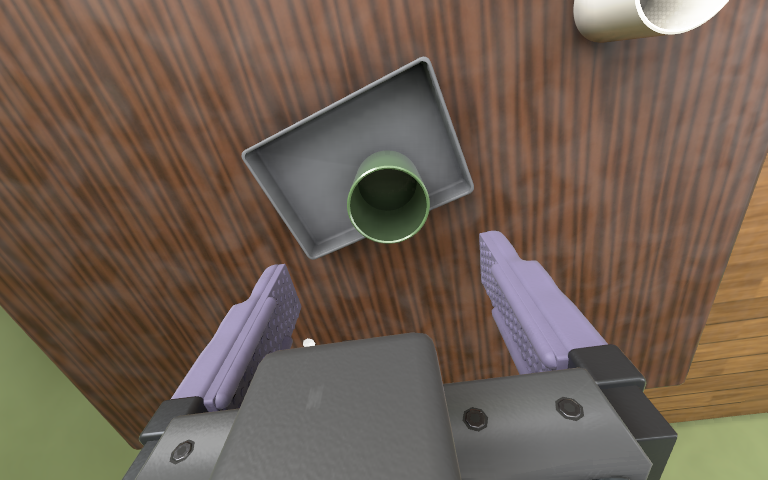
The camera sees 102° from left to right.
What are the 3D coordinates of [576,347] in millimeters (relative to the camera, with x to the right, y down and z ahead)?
(50, 28, 82)

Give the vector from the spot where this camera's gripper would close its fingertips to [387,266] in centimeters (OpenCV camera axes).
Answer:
(0.5, 2.2, 29.1)

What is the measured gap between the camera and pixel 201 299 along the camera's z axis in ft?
1.557

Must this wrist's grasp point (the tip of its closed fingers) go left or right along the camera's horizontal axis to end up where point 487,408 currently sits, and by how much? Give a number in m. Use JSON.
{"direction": "right", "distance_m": 0.020}

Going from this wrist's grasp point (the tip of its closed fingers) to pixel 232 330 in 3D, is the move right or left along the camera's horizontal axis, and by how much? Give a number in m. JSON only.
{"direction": "left", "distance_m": 0.056}

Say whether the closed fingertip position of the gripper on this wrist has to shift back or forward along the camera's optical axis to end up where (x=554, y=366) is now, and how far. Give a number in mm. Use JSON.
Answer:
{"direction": "back", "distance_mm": 75}

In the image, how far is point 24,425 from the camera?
800mm

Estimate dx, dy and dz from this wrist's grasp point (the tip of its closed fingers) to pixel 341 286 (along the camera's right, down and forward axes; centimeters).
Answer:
(-6.4, 5.3, 30.7)

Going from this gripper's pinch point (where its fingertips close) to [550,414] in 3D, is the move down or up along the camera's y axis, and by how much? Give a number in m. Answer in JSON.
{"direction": "down", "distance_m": 0.017}

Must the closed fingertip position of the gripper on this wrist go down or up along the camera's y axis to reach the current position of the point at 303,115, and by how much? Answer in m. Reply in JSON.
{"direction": "up", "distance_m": 0.158}

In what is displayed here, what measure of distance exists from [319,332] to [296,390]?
48.3 centimetres

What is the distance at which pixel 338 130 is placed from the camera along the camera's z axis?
36.1 cm

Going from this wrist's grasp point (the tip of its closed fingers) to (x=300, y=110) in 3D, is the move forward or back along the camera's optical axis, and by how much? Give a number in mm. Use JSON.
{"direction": "forward", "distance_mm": 198}

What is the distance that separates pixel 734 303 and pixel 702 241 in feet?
5.873

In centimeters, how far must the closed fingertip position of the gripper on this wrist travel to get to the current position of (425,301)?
33.5

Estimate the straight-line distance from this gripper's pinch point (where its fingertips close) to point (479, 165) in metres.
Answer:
0.276

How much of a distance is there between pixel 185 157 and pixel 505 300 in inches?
15.96

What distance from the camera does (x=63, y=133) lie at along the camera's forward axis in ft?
1.200

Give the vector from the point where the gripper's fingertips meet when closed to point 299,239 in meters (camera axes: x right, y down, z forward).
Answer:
(-0.105, -0.017, 0.228)

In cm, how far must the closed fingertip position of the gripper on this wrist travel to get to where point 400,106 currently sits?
25.4
